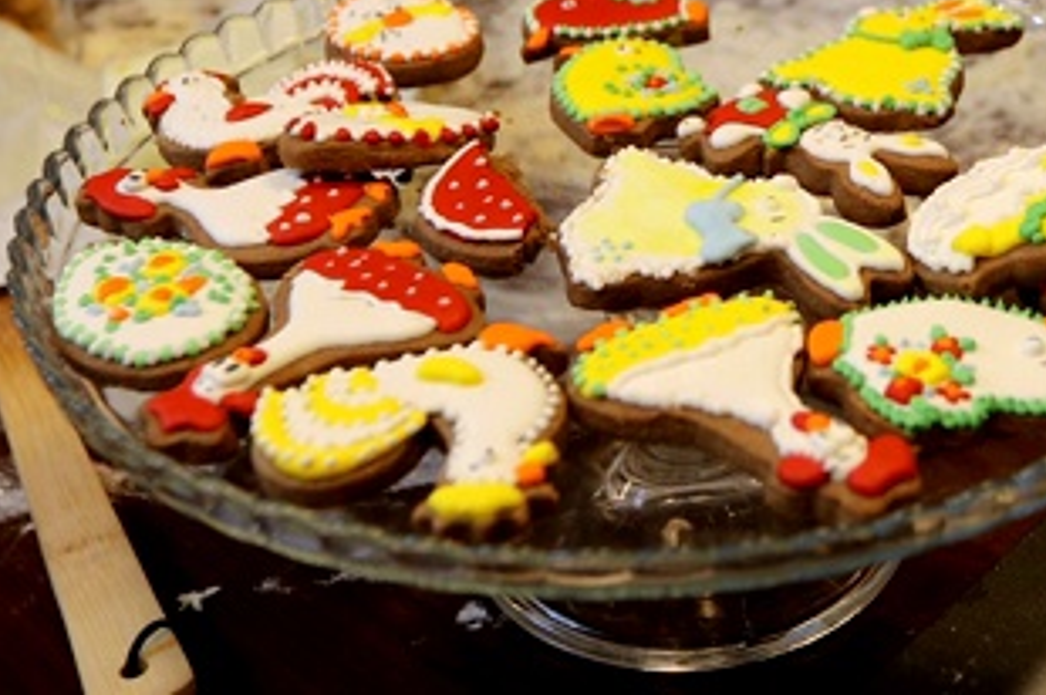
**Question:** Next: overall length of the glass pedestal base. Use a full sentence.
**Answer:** The maximum extent of the glass pedestal base is roughly 9.8 cm.

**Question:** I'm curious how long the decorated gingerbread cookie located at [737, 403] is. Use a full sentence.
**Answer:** The physical length of the decorated gingerbread cookie located at [737, 403] comes to roughly 8.8 cm.

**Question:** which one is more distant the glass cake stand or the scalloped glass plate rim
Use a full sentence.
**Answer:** In this photo, of the glass cake stand and the scalloped glass plate rim, the more distant one is the glass cake stand.

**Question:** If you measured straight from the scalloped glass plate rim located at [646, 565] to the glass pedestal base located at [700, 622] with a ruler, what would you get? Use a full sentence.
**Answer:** The scalloped glass plate rim located at [646, 565] and the glass pedestal base located at [700, 622] are 12.1 cm apart.

